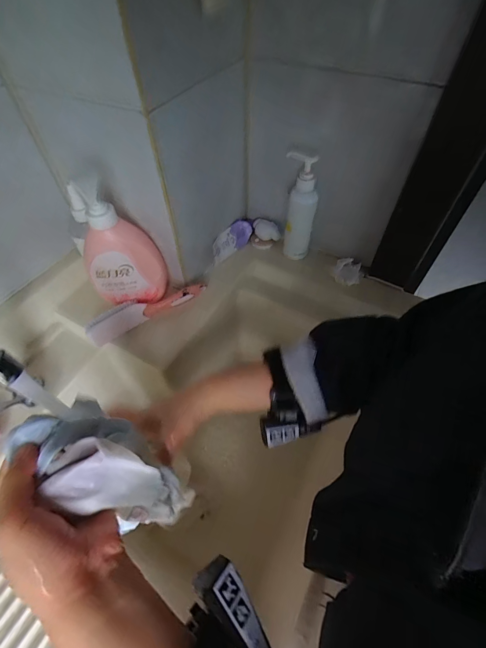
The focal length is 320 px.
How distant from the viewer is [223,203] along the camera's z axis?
56.3cm

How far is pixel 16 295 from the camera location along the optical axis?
503 mm

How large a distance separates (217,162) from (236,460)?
522mm

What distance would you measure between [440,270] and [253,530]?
0.570 meters

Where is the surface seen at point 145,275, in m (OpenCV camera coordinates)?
(-0.145, -0.072, 0.476)

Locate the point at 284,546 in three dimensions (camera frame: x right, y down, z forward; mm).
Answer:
(64, 341, 488)

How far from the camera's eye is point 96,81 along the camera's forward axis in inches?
13.66

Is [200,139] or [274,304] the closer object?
[200,139]

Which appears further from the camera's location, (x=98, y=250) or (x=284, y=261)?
(x=284, y=261)

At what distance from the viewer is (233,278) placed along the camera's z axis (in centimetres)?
57.2

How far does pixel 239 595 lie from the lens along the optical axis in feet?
0.767

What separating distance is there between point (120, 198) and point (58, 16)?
18.2 centimetres

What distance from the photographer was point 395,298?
529 millimetres

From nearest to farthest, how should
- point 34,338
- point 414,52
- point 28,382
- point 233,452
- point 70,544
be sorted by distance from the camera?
point 70,544, point 28,382, point 414,52, point 34,338, point 233,452

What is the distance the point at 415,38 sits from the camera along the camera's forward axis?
0.364m

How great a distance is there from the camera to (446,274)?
1.961 ft

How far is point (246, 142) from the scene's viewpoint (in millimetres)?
535

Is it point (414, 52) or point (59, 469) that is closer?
point (59, 469)

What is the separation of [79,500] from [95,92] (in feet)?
1.329

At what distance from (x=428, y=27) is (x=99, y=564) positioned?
0.567 m

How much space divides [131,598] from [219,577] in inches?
2.49

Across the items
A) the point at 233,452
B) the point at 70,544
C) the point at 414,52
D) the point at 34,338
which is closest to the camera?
the point at 70,544

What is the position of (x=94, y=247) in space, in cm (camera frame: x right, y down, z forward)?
(-20.1, -10.3, 43.0)
